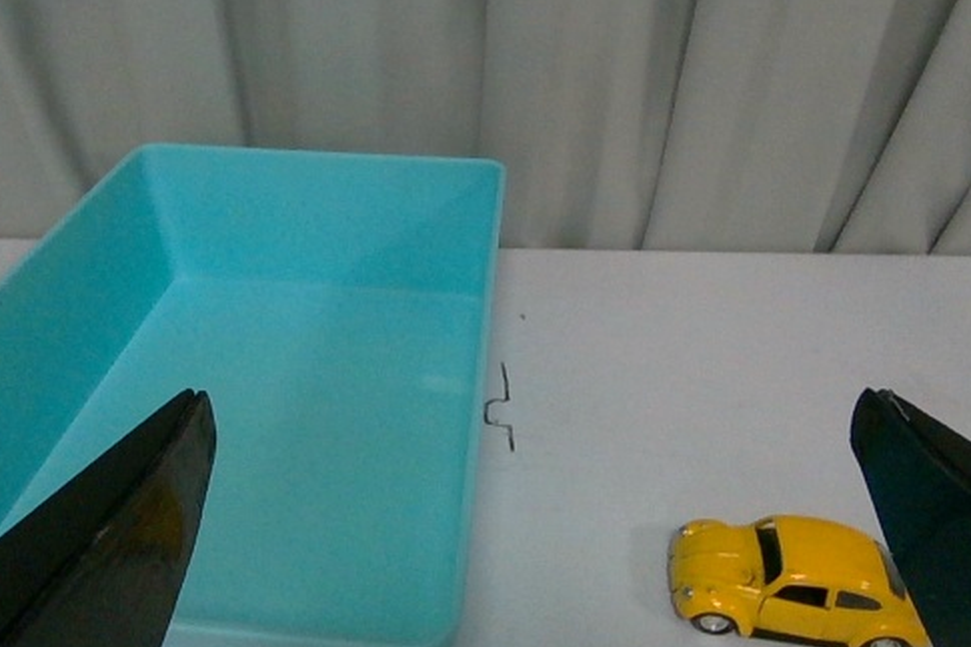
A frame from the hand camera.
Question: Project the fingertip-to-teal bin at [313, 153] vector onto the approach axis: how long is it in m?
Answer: 0.386

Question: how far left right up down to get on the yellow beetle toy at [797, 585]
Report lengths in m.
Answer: 0.133 to the right and 0.218 down

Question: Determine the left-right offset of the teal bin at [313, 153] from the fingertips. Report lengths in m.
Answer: 0.095 to the left

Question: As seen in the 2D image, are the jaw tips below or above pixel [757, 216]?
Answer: Below

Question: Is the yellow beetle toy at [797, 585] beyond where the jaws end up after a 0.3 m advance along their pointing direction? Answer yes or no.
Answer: No

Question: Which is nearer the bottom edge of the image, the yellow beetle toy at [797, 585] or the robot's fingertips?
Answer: The yellow beetle toy at [797, 585]

